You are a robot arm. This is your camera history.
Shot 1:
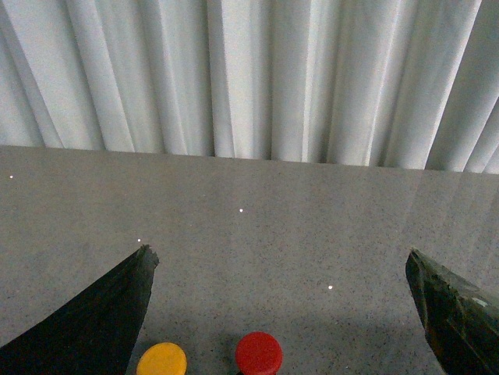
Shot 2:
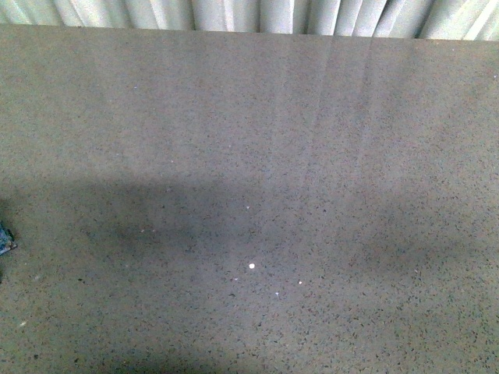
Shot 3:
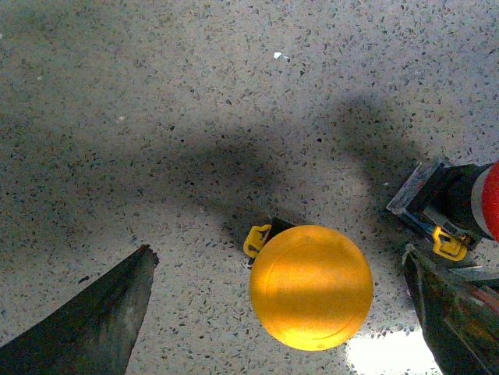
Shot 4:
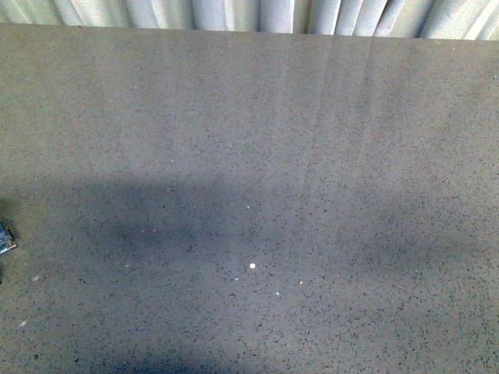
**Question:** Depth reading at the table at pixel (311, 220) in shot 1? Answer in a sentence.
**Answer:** In camera coordinates, the table at pixel (311, 220) in shot 1 has a depth of 52.8 cm.

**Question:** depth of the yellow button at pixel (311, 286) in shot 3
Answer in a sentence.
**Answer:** The depth of the yellow button at pixel (311, 286) in shot 3 is 9.3 cm.

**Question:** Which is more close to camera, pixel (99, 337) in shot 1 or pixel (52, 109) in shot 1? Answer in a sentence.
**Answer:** From the camera's viewpoint, the closer of pixel (99, 337) in shot 1 and pixel (52, 109) in shot 1 is pixel (99, 337) in shot 1.

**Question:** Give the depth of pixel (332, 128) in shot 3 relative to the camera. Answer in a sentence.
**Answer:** The estimated depth of pixel (332, 128) in shot 3 from the camera is 17.3 cm.

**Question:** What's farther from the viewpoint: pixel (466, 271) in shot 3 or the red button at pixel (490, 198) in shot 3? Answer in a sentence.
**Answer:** As for pixel (466, 271) in shot 3 and the red button at pixel (490, 198) in shot 3, the farther away is pixel (466, 271) in shot 3.

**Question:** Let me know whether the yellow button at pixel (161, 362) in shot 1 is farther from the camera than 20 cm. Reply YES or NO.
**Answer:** YES

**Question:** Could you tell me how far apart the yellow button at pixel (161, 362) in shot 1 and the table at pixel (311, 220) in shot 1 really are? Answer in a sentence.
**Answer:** Measured point to point, the yellow button at pixel (161, 362) in shot 1 and the table at pixel (311, 220) in shot 1 are 34.6 cm apart.

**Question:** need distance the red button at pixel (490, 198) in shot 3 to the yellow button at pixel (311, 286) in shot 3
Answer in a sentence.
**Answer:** The vector from the red button at pixel (490, 198) in shot 3 to the yellow button at pixel (311, 286) in shot 3 has a length of 6.1 cm.

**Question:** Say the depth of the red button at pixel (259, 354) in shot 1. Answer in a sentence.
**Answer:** The estimated depth of the red button at pixel (259, 354) in shot 1 from the camera is 24.5 cm.

